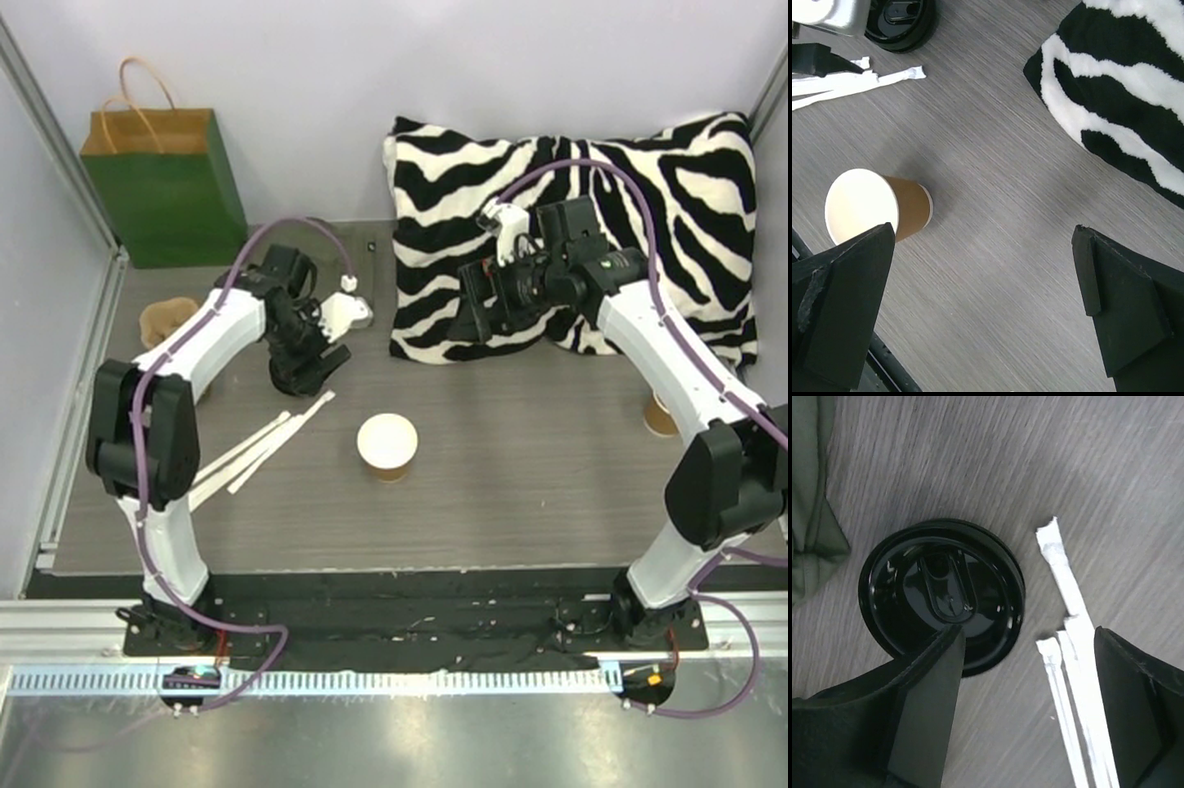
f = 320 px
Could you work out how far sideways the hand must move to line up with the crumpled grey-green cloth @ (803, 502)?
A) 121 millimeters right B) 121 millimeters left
B)
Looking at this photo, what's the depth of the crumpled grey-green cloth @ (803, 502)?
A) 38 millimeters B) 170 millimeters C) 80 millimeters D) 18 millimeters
B)
